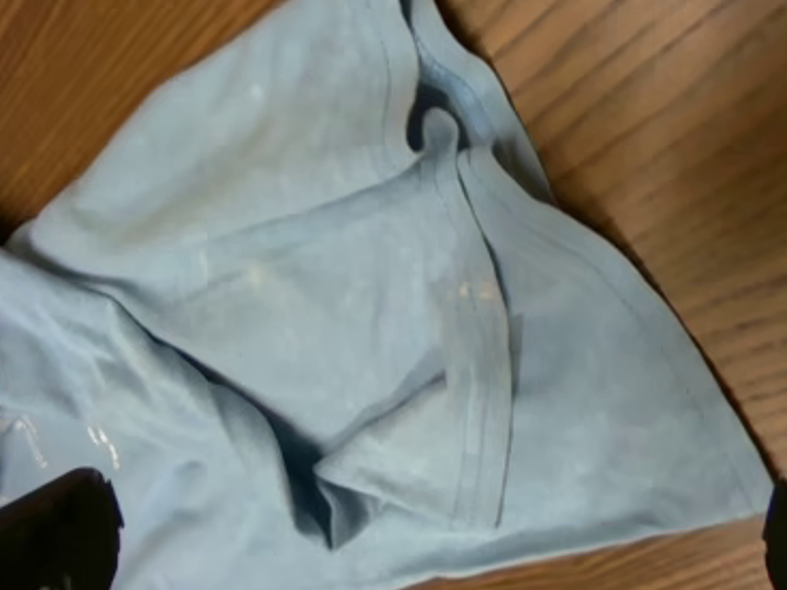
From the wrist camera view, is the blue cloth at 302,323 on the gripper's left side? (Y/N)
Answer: Y
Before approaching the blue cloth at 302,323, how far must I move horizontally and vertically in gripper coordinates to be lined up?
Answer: 50 mm to the left; 54 mm down
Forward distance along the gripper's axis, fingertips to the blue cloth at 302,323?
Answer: 141 mm
